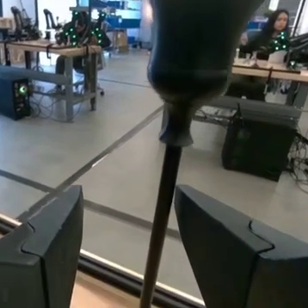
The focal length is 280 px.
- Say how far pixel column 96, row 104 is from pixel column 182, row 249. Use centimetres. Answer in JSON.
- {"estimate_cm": 286.6}
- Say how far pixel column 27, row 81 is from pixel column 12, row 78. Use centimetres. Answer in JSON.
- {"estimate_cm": 19.7}
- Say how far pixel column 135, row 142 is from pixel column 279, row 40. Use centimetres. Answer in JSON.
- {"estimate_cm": 172.2}
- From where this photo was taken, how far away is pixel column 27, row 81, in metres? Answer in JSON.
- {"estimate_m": 3.297}
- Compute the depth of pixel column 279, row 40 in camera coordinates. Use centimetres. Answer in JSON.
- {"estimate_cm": 291.5}
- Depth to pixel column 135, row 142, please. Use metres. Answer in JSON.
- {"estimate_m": 3.049}
